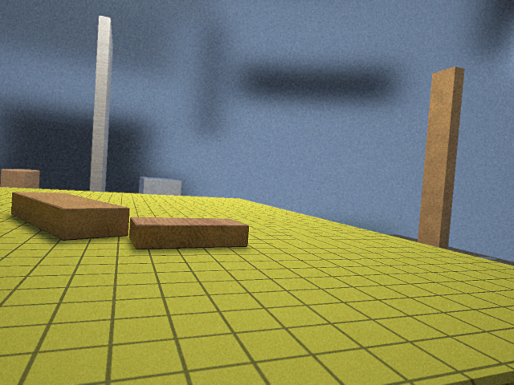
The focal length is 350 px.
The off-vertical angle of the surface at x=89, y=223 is 0°.
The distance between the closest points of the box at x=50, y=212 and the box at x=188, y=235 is 9 millimetres.
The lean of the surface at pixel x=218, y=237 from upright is 0°.
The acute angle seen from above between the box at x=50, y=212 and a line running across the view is 44°.
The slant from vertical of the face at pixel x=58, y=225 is 0°.
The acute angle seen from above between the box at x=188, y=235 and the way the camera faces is 64°.
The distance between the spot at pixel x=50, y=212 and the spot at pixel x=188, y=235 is 111 millimetres.
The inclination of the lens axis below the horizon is 2°.
